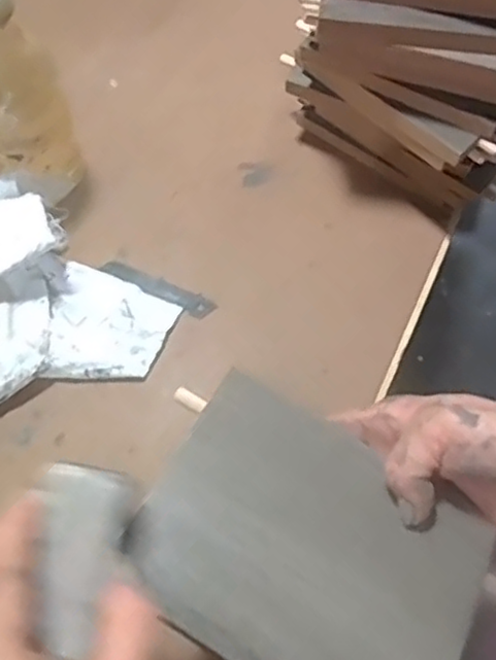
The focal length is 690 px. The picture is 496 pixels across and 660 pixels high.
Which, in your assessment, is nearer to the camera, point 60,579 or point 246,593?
point 60,579

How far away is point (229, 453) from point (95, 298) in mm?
243

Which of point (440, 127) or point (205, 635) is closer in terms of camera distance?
point (205, 635)

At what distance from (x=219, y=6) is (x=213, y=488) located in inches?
20.95

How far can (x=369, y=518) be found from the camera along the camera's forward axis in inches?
13.50

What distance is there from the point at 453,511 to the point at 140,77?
1.618ft

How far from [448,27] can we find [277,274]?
0.230 metres

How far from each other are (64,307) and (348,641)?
1.057 ft

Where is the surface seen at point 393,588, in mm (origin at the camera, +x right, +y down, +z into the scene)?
(65, 114, 328)

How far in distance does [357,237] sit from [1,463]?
32.0 centimetres

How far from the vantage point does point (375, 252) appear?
1.846 feet

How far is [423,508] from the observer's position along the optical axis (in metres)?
0.337

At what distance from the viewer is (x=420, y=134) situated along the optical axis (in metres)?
0.489

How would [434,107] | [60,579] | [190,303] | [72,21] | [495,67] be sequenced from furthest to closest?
[72,21] > [190,303] > [434,107] > [495,67] > [60,579]

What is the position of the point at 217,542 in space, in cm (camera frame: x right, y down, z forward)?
(-1.4, 9.3, 32.6)

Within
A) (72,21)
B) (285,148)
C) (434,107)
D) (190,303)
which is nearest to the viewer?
(434,107)

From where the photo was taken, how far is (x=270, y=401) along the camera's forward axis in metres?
0.363

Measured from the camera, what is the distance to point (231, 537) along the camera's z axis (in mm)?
328

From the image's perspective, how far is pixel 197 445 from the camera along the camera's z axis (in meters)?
0.344

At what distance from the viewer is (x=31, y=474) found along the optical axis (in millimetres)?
494

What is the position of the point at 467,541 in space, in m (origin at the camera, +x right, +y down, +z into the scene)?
(0.104, 0.098, 0.342)

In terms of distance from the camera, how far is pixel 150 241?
57.2cm

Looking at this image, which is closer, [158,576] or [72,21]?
[158,576]
